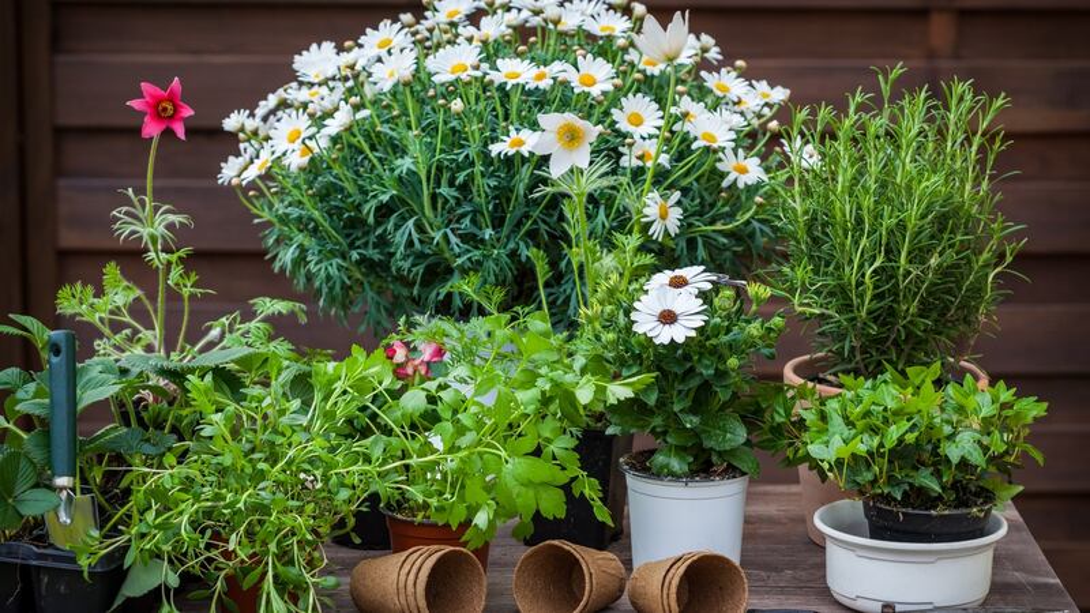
Question: distance camera the small clay pot at pixel (428,536)
Report lengths in metres.
Answer: Roughly 1.78 meters

Question: distance camera the garden trowel
Report lengths in metres.
Answer: Roughly 1.65 meters

Question: distance camera the black plastic pot at pixel (925,523)
Report lengths in metres.
Answer: Roughly 1.74 meters

Question: distance camera the white ceramic planter at pixel (684,515)
Report lengths in metres.
Answer: Roughly 1.81 meters

Question: distance camera the point at (919,140)
Report lengths in metres.
Answer: Roughly 1.93 meters

